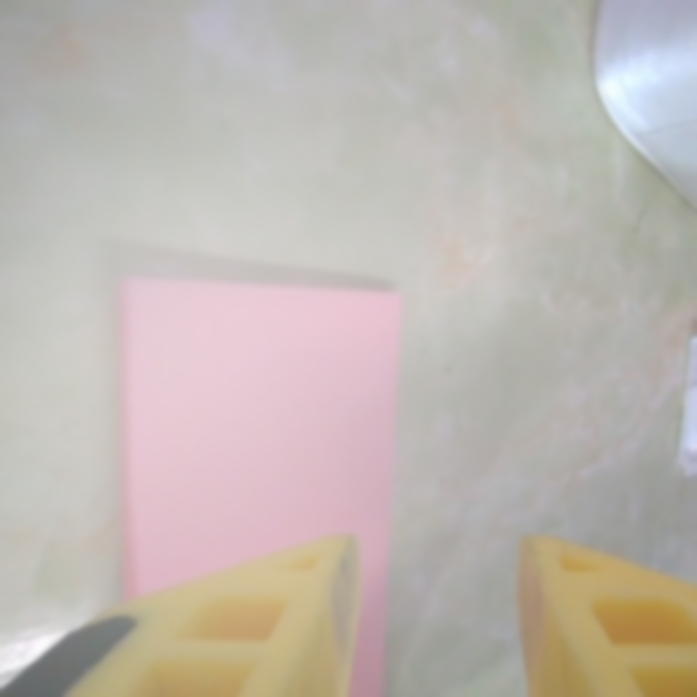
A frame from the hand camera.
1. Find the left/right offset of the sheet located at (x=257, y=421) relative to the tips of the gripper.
With respect to the gripper tips, the lateral displacement of the sheet located at (x=257, y=421) is 0.059 m to the left.
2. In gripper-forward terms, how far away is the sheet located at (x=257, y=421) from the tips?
The fingertips would come level with the sheet located at (x=257, y=421) after a forward move of 0.081 m.
